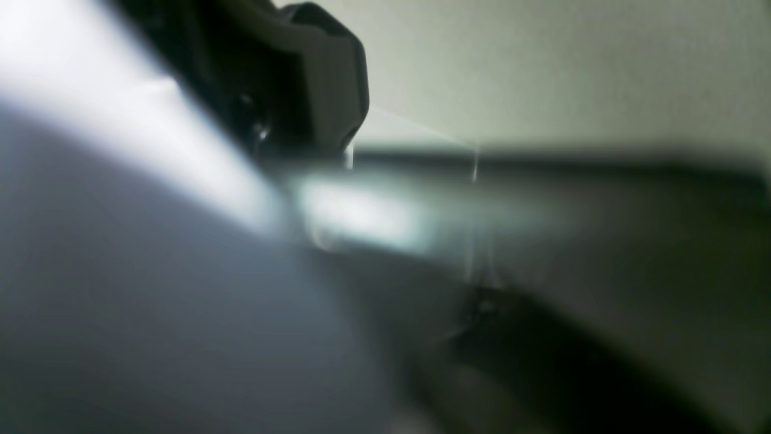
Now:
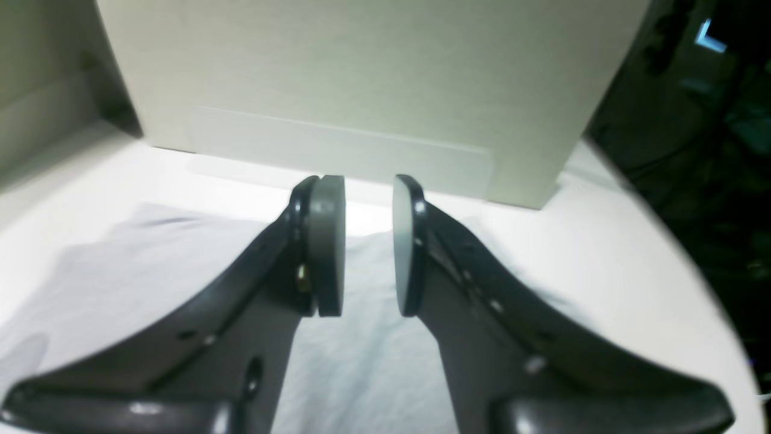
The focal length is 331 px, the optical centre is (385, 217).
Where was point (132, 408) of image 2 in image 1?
moved
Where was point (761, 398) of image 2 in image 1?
out of view
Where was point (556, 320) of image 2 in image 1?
on the gripper
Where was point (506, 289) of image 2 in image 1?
on the gripper
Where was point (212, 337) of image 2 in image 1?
on the gripper
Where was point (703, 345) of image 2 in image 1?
out of view
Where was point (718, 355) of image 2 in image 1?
out of view
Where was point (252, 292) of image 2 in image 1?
on the gripper
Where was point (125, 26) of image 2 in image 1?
out of view
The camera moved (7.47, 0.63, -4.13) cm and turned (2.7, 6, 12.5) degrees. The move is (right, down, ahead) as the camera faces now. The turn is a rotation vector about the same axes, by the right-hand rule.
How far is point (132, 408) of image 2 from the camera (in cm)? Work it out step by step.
Match in image 1: it moved, so can't triangulate
Depth by eye ≈ 3.8 cm
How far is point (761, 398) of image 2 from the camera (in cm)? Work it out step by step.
Match in image 1: out of view, so can't triangulate
Depth by eye ≈ 35.6 cm
